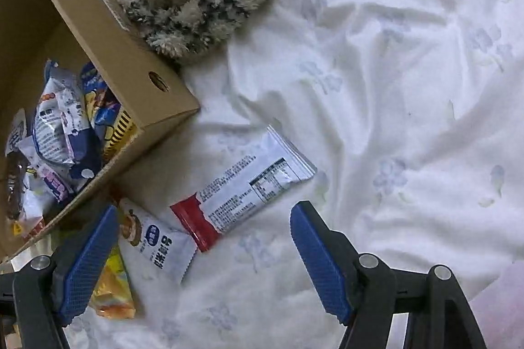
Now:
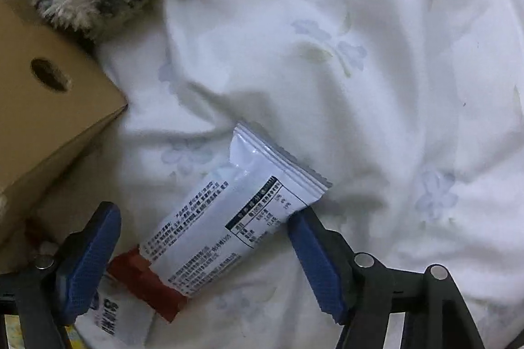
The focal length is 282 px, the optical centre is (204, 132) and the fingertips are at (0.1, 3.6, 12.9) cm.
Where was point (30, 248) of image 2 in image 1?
[112, 201]
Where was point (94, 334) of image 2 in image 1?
[143, 272]
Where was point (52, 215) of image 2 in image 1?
[134, 178]
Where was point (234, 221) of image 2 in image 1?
[255, 180]
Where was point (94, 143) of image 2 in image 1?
[175, 130]
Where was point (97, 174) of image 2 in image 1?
[174, 149]
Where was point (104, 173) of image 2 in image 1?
[179, 149]
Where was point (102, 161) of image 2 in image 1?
[179, 142]
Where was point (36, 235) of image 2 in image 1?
[117, 193]
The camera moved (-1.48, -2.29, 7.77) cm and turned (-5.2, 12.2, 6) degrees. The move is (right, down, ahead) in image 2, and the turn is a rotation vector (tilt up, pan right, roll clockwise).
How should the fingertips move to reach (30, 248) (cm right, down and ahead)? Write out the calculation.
Match in image 1: (112, 201)
Lens distortion: too large to triangulate
Estimated depth: about 14.8 cm
Right of the camera: about -11.4 cm
Down from the camera: about 7.6 cm
Offset = (right, down, depth) - fingertips = (-11.4, 7.6, 14.8) - (0.1, 3.6, 12.9) = (-11.5, 4.0, 1.9) cm
Between the fingers? no
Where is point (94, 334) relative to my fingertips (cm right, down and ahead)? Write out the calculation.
Match in image 1: (143, 272)
Lens distortion: too large to triangulate
Estimated depth: about 14.5 cm
Right of the camera: about -7.5 cm
Down from the camera: about 13.9 cm
Offset = (right, down, depth) - fingertips = (-7.5, 13.9, 14.5) - (0.1, 3.6, 12.9) = (-7.6, 10.3, 1.6) cm
Between the fingers? no
